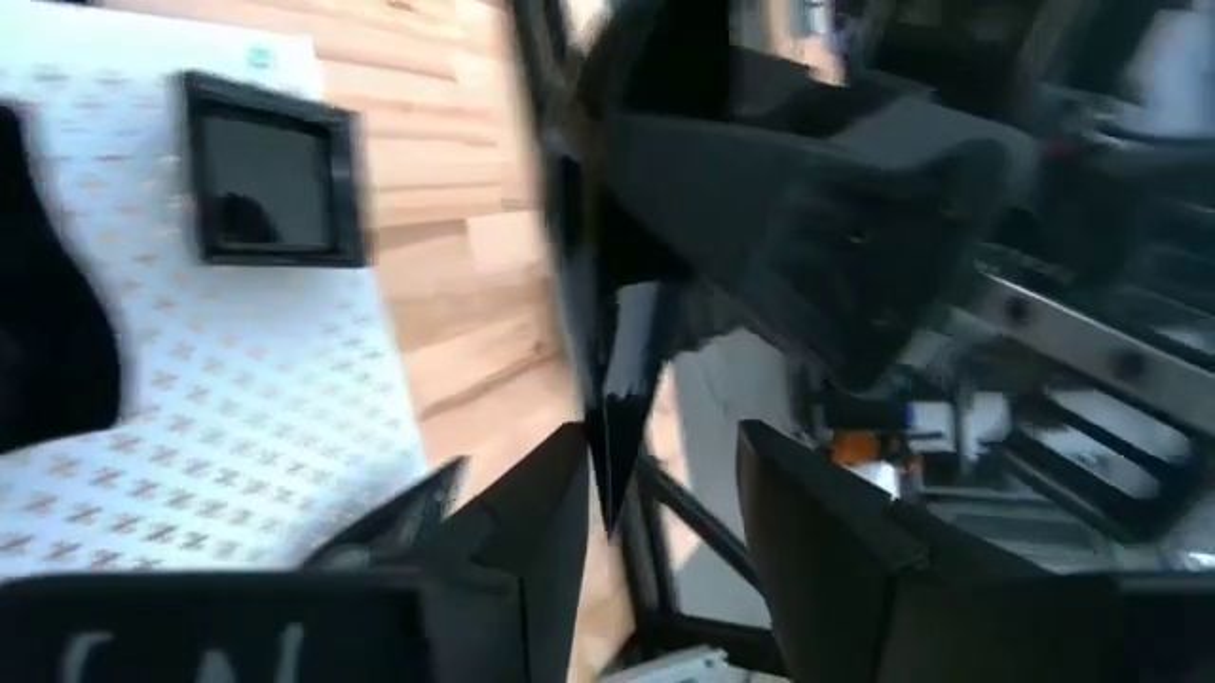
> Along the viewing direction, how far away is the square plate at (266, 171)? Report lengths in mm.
221 millimetres
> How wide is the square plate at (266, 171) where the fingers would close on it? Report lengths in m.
0.062 metres
